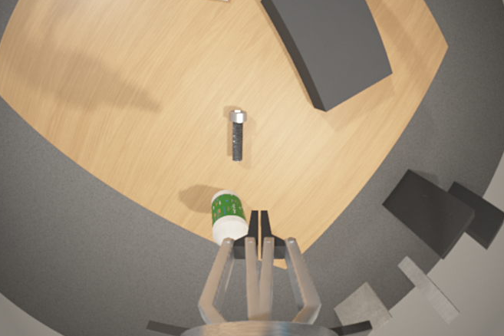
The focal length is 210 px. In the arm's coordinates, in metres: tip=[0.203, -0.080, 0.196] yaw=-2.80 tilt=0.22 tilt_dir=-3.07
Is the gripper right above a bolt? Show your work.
Bolt: at (237, 133)
Where the gripper would land: (232, 140)
Error right in the image ≈ 0.007 m
Error up in the image ≈ 0.019 m
Image right, in the arm's axes = (cos(yaw), sin(yaw)) = (cos(-2.80), sin(-2.80)) = (-0.942, -0.335)
Image up, in the arm's axes = (-sin(yaw), cos(yaw)) = (0.335, -0.942)
Move = error right × image right + error up × image up = 0.007 × (-0.942, -0.335) + 0.019 × (0.335, -0.942) = (0.000, -0.020) m
Target = tip + move = (0.203, -0.080) + (0.000, -0.020) = (0.203, -0.100) m
Distance to move = √(0.000² + (-0.020)²) = 0.02000 m
Lined up (within 0.02 m)? 0.02000 ≥ 0.02, so no
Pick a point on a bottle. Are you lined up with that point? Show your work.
Bottle: at (228, 216)
Where the gripper would land: (232, 140)
Error right in the image ≈ -0.022 m
Error up in the image ≈ -0.101 m
Image right, in the arm's axes = (cos(yaw), sin(yaw)) = (cos(-2.80), sin(-2.80)) = (-0.942, -0.335)
Image up, in the arm's axes = (-sin(yaw), cos(yaw)) = (0.335, -0.942)
Move = error right × image right + error up × image up = -0.022 × (-0.942, -0.335) + (-0.101) × (0.335, -0.942) = (-0.013, 0.103) m
Target = tip + move = (0.203, -0.080) + (-0.013, 0.103) = (0.190, 0.023) m
Distance to move = √((-0.013)² + 0.103²) = 0.104 m
Lined up (within 0.02 m)? 0.104 ≥ 0.02, so no
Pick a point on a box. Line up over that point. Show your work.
Box: at (329, 37)
Where the gripper would land: (232, 140)
Error right in the image ≈ 0.162 m
Error up in the image ≈ 0.190 m
Image right, in the arm's axes = (cos(yaw), sin(yaw)) = (cos(-2.80), sin(-2.80)) = (-0.942, -0.335)
Image up, in the arm's axes = (-sin(yaw), cos(yaw)) = (0.335, -0.942)
Move = error right × image right + error up × image up = 0.162 × (-0.942, -0.335) + 0.190 × (0.335, -0.942) = (-0.089, -0.233) m
Target = tip + move = (0.203, -0.080) + (-0.089, -0.233) = (0.114, -0.313) m
Distance to move = √((-0.089)² + (-0.233)²) = 0.249 m
Already lined up (within 0.02 m)? 0.249 ≥ 0.02, so no
